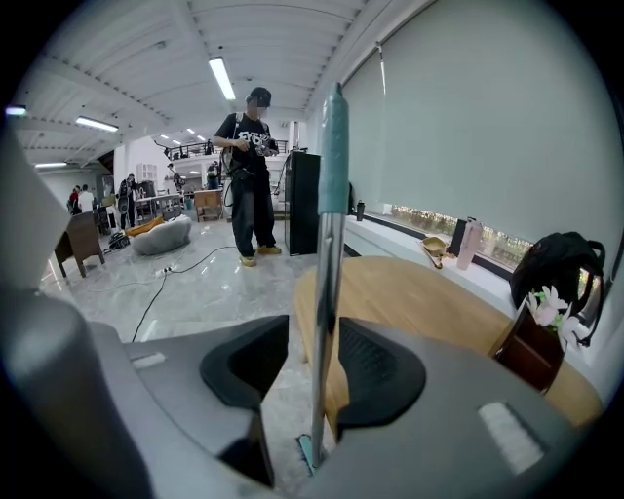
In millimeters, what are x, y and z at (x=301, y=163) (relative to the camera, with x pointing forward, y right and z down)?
(1259, -125, -785)

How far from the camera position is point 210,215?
3257mm

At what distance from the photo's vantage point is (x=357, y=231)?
1.449 meters

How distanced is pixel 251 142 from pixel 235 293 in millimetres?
1205

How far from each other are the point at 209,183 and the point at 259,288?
4.550 meters

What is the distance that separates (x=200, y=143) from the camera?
136.97 inches

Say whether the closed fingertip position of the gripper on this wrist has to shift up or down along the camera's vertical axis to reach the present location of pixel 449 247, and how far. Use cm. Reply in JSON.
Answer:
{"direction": "up", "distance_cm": 5.6}

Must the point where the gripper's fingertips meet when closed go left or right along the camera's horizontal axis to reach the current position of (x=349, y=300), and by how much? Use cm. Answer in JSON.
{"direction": "right", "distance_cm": 8.3}

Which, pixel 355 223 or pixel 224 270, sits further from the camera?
pixel 355 223

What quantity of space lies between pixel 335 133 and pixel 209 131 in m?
5.465

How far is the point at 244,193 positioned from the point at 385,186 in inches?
50.08

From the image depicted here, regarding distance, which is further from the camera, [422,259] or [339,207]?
[422,259]

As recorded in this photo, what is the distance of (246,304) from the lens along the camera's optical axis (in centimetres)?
85.8

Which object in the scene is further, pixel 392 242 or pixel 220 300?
pixel 392 242

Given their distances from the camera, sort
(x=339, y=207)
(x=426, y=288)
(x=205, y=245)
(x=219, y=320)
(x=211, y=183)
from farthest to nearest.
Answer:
1. (x=211, y=183)
2. (x=205, y=245)
3. (x=219, y=320)
4. (x=426, y=288)
5. (x=339, y=207)

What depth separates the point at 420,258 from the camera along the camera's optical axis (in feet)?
2.472

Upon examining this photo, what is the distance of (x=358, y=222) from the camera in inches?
59.57

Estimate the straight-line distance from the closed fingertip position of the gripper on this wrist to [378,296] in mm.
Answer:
275

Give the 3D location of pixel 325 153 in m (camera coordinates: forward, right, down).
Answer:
(0.095, 0.007, -0.067)

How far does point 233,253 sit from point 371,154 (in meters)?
1.873

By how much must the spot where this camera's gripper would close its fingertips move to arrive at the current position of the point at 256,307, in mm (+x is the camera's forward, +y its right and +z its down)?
(739, -356, 321)

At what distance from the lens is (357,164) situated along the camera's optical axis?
5.461 ft

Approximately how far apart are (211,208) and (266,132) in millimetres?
3033

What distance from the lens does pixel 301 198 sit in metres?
1.375

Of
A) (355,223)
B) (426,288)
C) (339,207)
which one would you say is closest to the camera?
(339,207)

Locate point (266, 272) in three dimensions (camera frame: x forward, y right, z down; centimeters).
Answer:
(123.9, -42.3, 21.8)

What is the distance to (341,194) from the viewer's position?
0.097 meters
